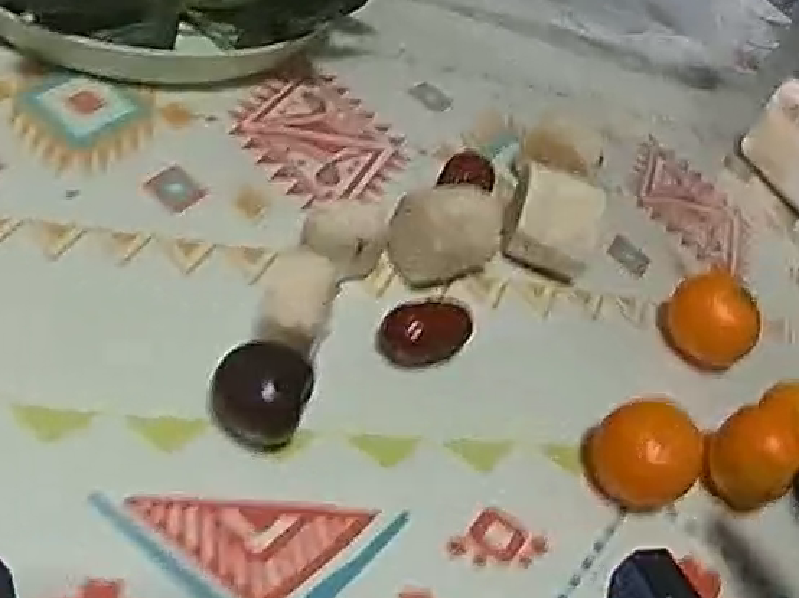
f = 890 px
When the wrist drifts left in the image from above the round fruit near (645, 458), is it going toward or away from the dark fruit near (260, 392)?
toward
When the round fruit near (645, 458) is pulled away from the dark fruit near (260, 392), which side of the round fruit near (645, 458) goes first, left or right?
right
